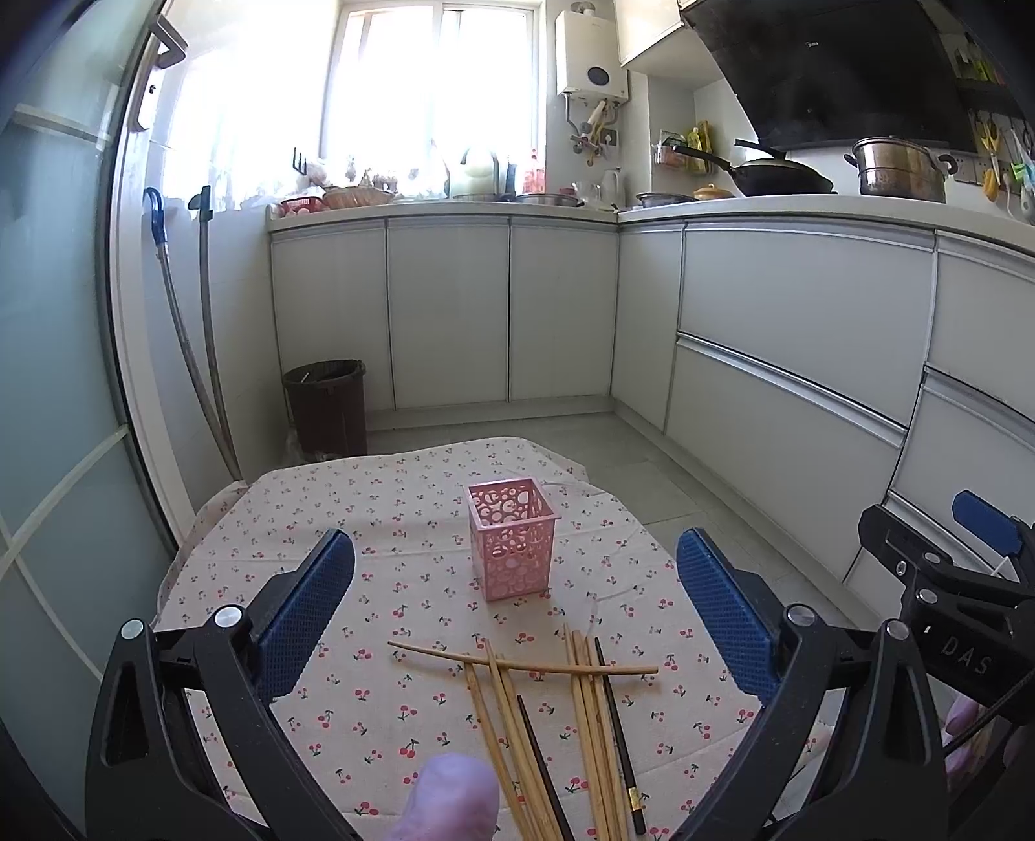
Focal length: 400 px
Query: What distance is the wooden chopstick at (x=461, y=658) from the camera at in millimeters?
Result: Approximately 303 millimeters.
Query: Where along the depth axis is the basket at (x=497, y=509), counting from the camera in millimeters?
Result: Approximately 414 millimeters.
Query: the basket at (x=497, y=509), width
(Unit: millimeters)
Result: Approximately 77 millimeters.
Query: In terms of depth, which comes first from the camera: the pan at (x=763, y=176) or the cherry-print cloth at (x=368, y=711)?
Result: The cherry-print cloth.
